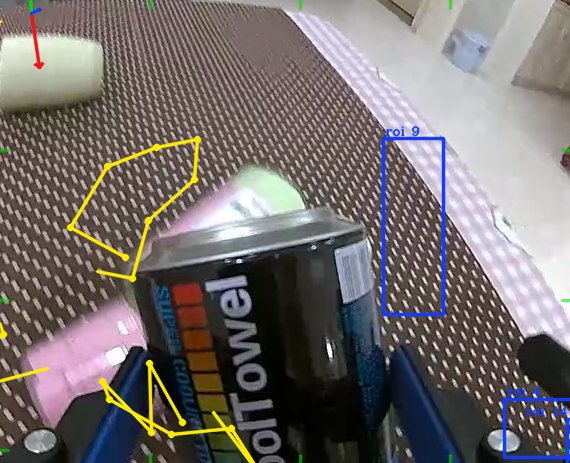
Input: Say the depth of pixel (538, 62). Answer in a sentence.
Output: From the lens, pixel (538, 62) is about 3.033 m away.
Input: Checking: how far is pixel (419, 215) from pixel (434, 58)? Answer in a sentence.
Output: distance from pixel (419, 215) to pixel (434, 58) is roughly 2.883 m
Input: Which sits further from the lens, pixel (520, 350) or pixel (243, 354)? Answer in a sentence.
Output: Between pixel (243, 354) and pixel (520, 350), the more distant from the lens is pixel (520, 350).
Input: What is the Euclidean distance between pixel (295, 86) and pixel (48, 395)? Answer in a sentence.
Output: distance from pixel (295, 86) to pixel (48, 395) is roughly 0.460 m
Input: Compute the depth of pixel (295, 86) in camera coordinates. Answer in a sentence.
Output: Pixel (295, 86) appears at a camera distance of 0.536 m.
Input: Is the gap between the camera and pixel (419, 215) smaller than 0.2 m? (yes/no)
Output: no
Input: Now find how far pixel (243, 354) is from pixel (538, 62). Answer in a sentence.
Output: In the real scene, pixel (538, 62) and pixel (243, 354) are separated by 3.911 m, point to point.
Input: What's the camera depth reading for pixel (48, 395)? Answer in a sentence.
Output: From where the picture was taken, pixel (48, 395) is about 0.181 m away.
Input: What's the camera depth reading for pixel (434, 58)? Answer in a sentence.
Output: The depth of pixel (434, 58) is 2.859 m.
